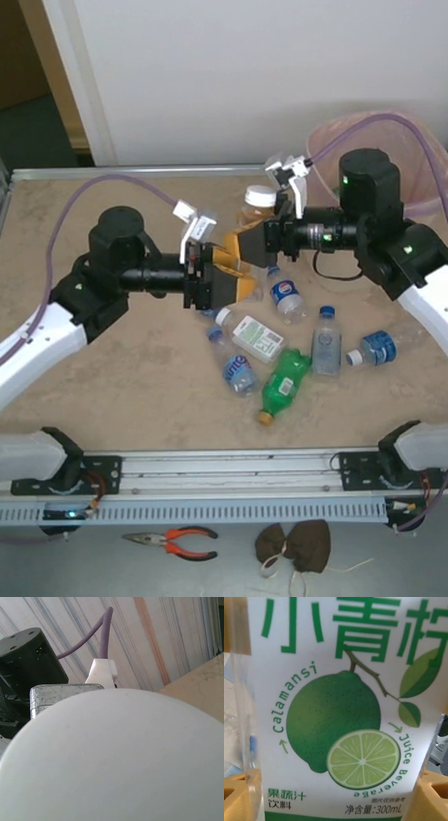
Could you estimate how far the white-green labelled bottle seen at (342, 714) is from the fingertips of the gripper?
A) 9.4 inches
B) 3.4 inches
C) 2.1 inches
D) 5.7 inches
Answer: C) 2.1 inches
